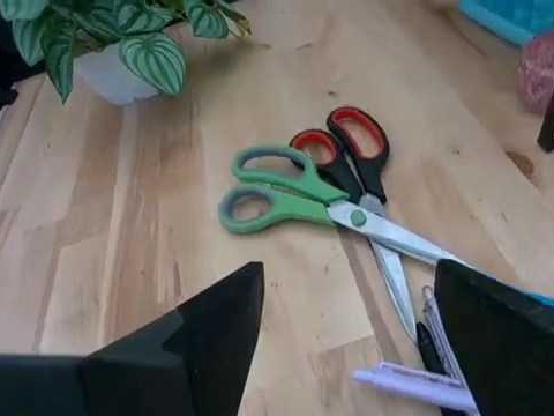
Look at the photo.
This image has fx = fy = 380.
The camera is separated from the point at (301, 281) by 9.5 in.
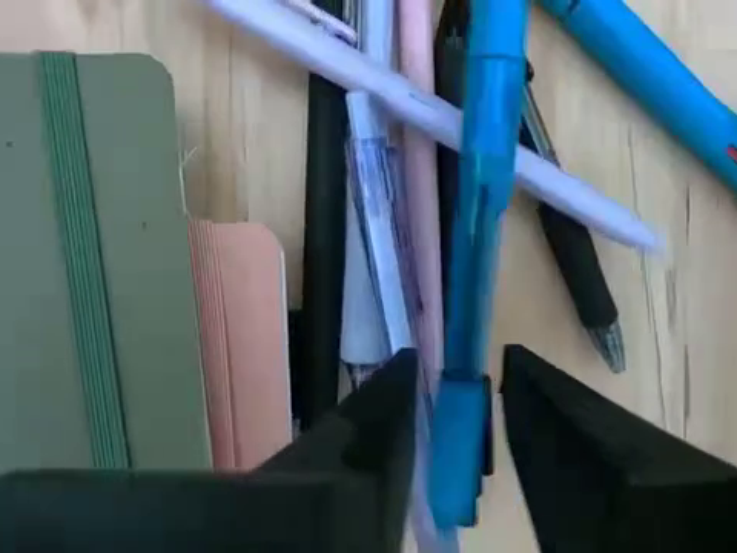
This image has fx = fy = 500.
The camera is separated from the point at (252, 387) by 4.9 in.
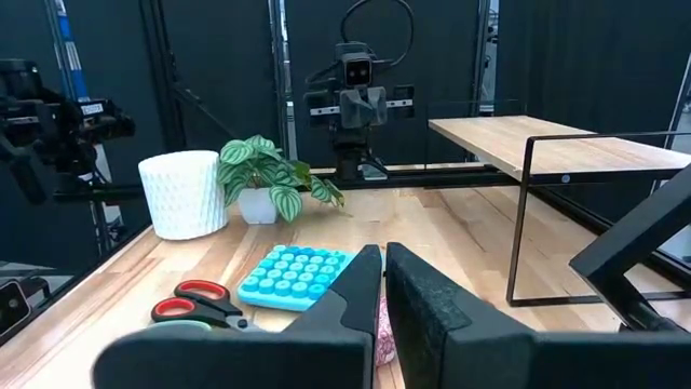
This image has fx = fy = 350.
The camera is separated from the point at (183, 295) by 15.5 in.
